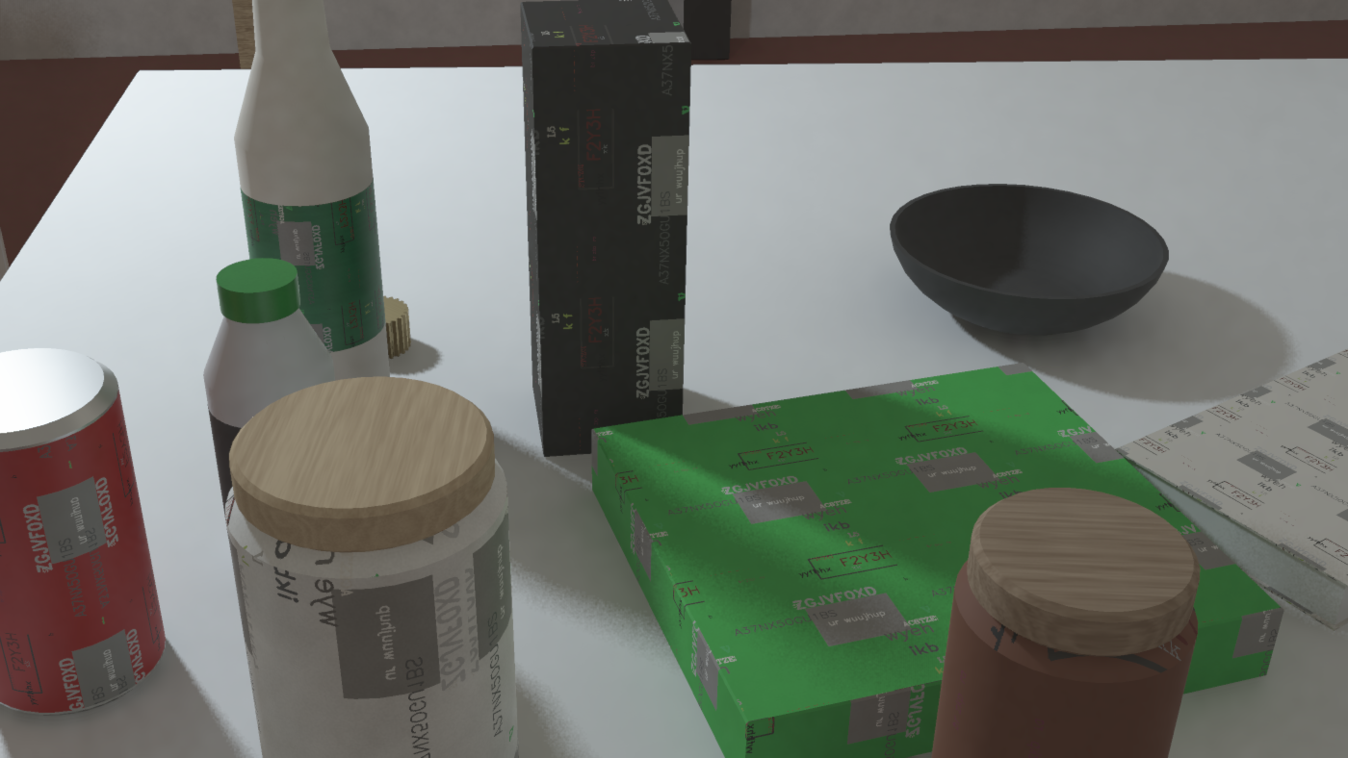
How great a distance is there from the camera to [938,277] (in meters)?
0.804

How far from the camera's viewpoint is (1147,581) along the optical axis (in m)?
0.412

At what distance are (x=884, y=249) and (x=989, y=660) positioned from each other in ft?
1.748

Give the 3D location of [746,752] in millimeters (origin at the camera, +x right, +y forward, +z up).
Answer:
(25, 527, -128)

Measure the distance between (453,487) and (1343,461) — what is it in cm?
44.1

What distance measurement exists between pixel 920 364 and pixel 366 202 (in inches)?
11.68

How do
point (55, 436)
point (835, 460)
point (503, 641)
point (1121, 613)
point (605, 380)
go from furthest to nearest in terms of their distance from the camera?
point (605, 380)
point (835, 460)
point (55, 436)
point (503, 641)
point (1121, 613)

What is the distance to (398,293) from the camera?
0.866 m

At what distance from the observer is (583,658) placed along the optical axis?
0.599 m

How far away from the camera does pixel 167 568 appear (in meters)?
0.643

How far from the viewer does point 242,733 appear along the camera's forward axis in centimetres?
56.0

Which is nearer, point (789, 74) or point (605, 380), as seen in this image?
point (605, 380)

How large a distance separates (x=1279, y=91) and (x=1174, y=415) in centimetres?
53.4

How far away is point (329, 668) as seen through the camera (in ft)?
1.462

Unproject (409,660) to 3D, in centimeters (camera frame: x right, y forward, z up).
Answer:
(-7.7, 44.8, -8.2)

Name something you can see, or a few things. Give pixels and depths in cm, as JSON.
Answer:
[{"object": "jar", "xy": [1068, 631], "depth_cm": 40.3}, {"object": "box", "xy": [862, 549], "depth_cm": 60.7}]

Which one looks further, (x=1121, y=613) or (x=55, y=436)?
(x=55, y=436)

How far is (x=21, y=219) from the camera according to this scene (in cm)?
294.4
